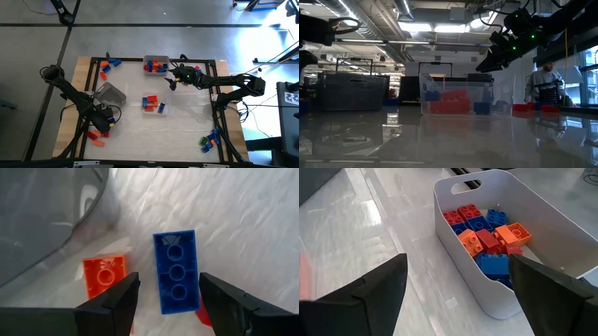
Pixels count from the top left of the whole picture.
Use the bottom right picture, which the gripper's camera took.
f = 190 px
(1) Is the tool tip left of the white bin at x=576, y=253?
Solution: Yes
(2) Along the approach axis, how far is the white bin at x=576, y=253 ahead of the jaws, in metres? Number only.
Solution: 0.111
